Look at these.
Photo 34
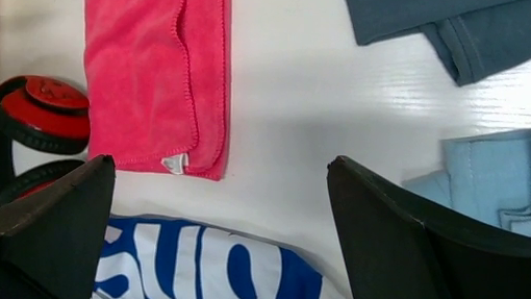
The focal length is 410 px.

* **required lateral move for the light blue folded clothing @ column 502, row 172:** Right
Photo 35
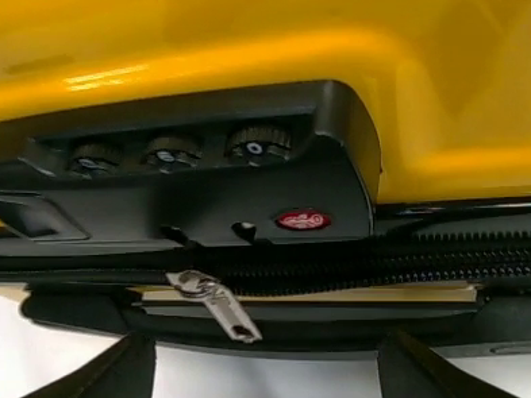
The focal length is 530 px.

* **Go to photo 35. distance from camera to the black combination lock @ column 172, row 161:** 3 inches
